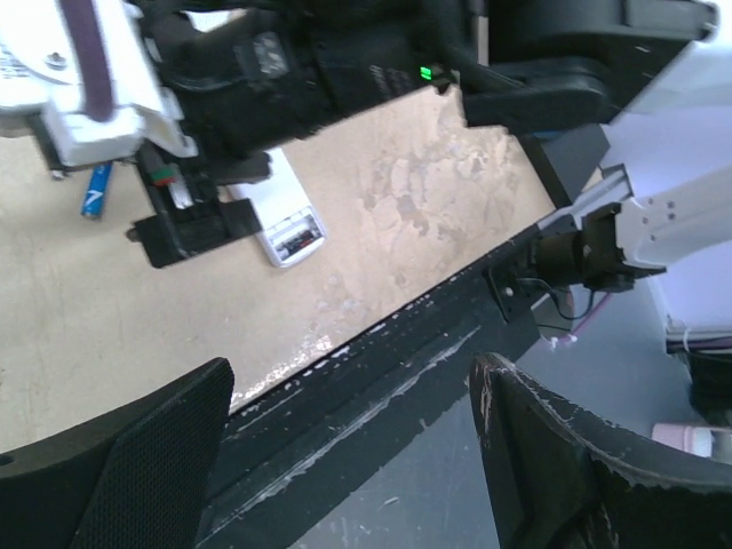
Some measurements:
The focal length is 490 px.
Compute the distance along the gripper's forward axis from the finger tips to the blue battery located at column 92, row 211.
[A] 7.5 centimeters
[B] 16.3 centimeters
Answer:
[B]
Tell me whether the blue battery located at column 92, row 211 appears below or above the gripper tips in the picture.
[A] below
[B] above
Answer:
[B]
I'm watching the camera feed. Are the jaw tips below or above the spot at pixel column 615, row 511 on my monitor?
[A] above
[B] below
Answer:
[A]
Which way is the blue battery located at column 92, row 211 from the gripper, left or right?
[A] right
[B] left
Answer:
[B]
